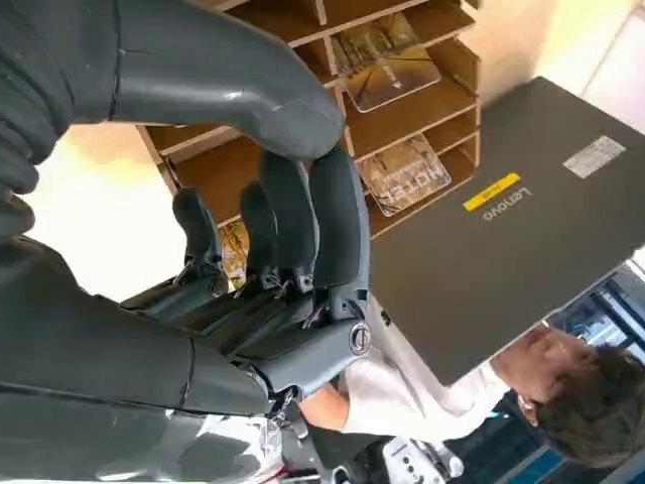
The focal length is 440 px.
1. Let me know how far beyond the box located at <410, 112> the spot at pixel <607, 212> sits along the viewing direction. Measure in centimeters. Tell me briefly.
Something like 14.9 cm.
2. In terms of distance to the camera, which is greater: the spot at pixel <384, 96> or the spot at pixel <535, 160>? Answer in a sentence.
The spot at pixel <535, 160> is deeper.
3. What's the extra depth of the spot at pixel <570, 136> beyond the spot at pixel <145, 227>, in centimeters? Tell me briefly.
11.8 cm farther.
4. Does the camera see the spot at pixel <219, 150> at a greater distance than the spot at pixel <379, 459>?
no
5. what's the real distance the box located at <410, 112> to the spot at pixel <570, 136>
Measure in centimeters. Answer in a sentence.
My estimate is 31.5 cm.
6. The spot at pixel <145, 227> and the spot at pixel <384, 96>: distance, in centimeters? Answer in a sentence.
It's about 24.4 cm.
